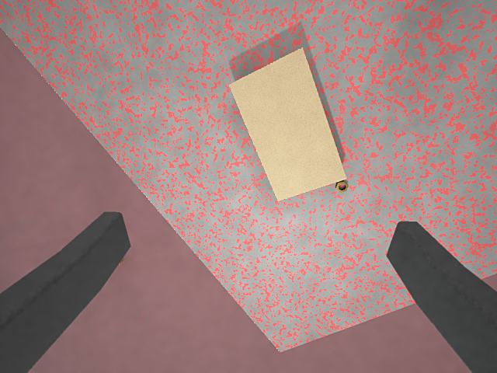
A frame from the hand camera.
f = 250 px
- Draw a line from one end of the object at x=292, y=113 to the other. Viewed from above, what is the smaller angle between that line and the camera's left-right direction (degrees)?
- Approx. 66°
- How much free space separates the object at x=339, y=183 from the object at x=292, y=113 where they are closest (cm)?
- Approx. 1.8 cm
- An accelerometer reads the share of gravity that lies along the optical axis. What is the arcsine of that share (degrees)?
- Approx. 68°
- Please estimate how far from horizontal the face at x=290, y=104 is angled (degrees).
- Approx. 0°
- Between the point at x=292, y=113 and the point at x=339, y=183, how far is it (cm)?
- Approx. 15.8 cm
